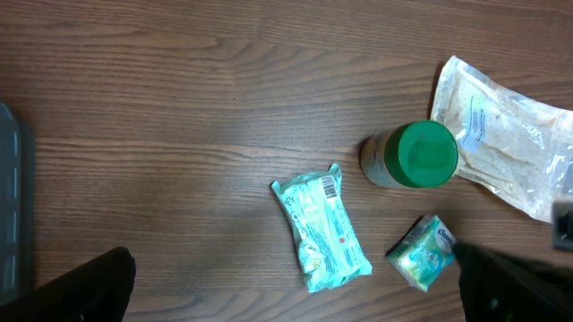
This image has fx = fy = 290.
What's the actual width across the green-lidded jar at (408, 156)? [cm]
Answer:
6.1 cm
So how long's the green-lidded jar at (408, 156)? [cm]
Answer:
9.7 cm
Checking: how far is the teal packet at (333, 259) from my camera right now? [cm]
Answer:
30.9 cm
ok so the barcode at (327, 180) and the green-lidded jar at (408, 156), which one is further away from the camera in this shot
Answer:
The barcode
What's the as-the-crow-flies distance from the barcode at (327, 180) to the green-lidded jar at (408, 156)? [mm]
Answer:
89 mm
